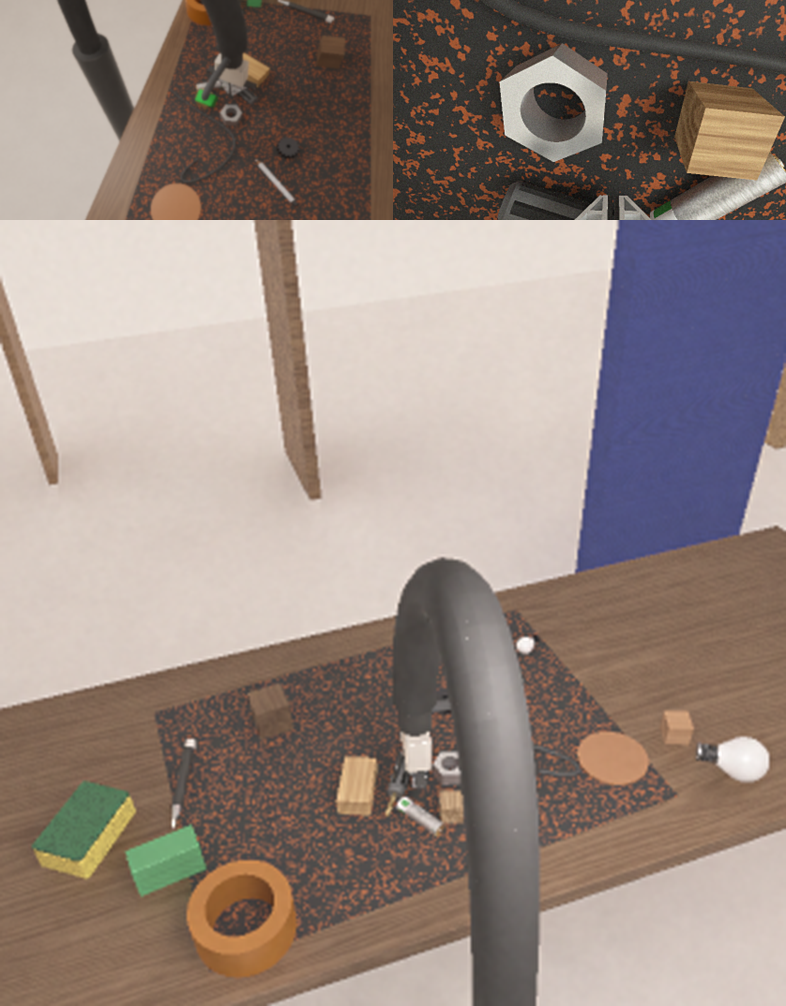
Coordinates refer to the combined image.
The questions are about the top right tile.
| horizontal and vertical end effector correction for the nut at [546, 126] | left 1.1 inches / up 1.5 inches |
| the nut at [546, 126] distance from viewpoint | 5.0 inches |
